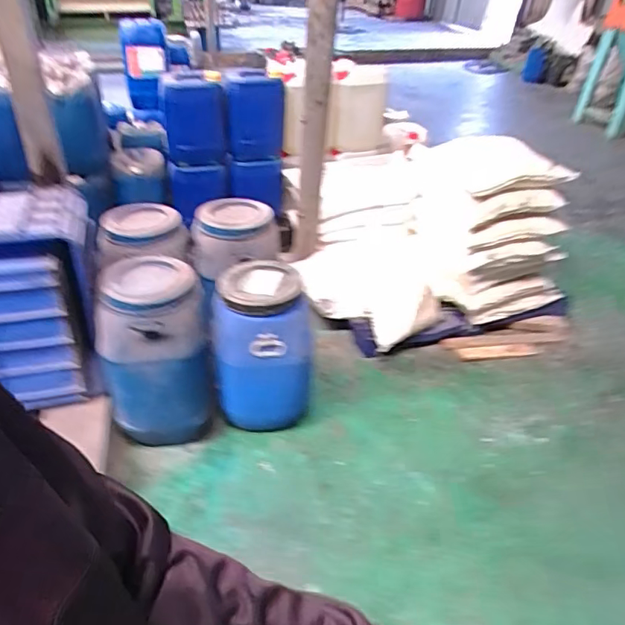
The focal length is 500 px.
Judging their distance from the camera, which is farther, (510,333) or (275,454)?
(510,333)

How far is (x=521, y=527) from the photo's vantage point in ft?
5.357

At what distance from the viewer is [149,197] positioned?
2.478 m

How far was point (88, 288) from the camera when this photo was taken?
140.5 cm

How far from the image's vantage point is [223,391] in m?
1.742

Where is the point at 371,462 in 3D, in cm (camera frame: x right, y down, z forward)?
(20.6, 54.5, 181.5)

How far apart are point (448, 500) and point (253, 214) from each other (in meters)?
1.224

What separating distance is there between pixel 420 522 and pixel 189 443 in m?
0.828

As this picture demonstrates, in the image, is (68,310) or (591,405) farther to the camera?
(591,405)

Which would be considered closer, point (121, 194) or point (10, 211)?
point (10, 211)

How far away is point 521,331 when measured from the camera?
2.508 m

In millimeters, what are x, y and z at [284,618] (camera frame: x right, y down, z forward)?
(-21, 224, 354)

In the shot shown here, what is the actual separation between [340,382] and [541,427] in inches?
30.92

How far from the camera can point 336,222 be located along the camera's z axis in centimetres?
270.4

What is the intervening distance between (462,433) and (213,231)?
121.4cm

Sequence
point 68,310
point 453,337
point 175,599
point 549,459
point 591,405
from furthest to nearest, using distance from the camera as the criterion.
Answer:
point 453,337 → point 591,405 → point 549,459 → point 68,310 → point 175,599

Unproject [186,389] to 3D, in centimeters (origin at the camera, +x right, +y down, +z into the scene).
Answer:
(-40.7, 25.0, 157.2)

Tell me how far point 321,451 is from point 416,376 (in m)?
0.631

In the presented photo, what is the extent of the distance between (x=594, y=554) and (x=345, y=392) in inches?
37.97

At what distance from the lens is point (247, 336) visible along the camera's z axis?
1623mm

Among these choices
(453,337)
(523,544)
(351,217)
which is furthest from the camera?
(351,217)

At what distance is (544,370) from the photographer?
2.326 m

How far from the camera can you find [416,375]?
222.0 cm
